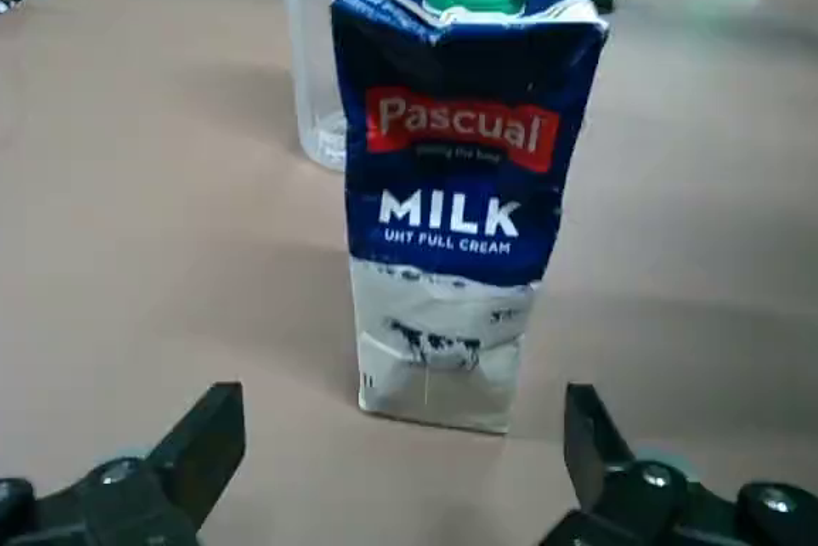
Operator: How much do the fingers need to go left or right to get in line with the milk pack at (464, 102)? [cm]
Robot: 1.6 cm right.
